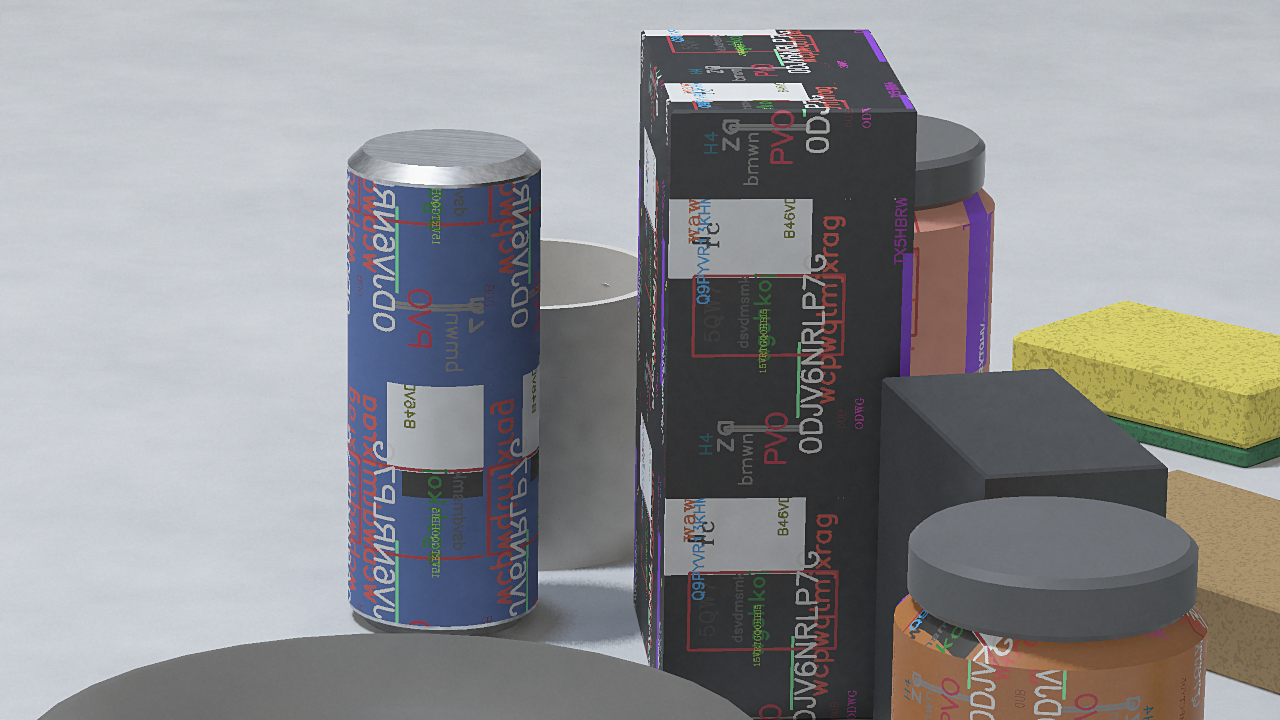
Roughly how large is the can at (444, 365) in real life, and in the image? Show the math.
Physical size ≈ 13.9 cm
Endpoints: (444, 129), (444, 633)
Apparent size = 633 - 129 = 504 px
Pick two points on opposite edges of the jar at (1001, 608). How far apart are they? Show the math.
Physical size ≈ 6.9 cm
Endpoints: (896, 608), (1197, 608)
Apparent size = 1197 - 896 = 301 px
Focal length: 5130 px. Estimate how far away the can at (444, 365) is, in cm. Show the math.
Depth = focal length * physical size / apparent size = 5130 * 13.9 / 504 = 141.5 cm
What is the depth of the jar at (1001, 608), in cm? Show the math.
Depth = focal length * physical size / apparent size = 5130 * 6.9 / 301 = 117.6 cm
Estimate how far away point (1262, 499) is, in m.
1.470
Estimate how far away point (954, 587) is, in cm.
115.2
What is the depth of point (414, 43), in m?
2.166
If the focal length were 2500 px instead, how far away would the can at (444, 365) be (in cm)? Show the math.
Depth = focal length * physical size / apparent size = 2500 * 13.9 / 504 = 68.9 cm
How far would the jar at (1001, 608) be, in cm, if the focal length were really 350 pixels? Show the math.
Depth = focal length * physical size / apparent size = 350 * 6.9 / 301 = 8.0 cm
